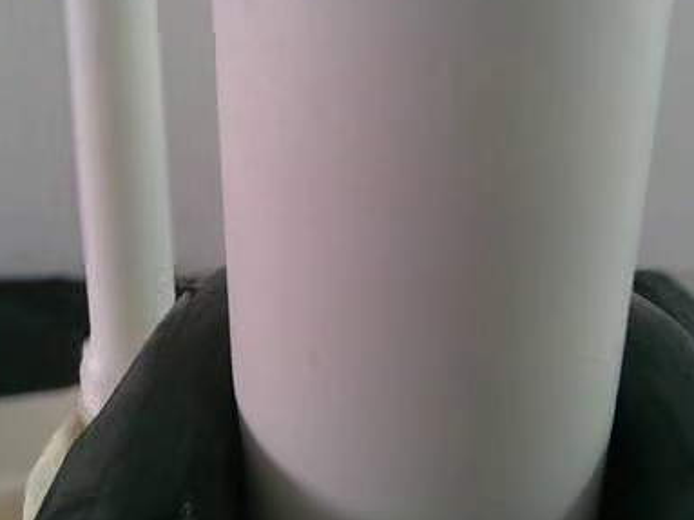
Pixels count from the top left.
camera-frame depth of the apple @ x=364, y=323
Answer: no apple in this image
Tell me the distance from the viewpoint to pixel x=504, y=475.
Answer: 0.060 metres
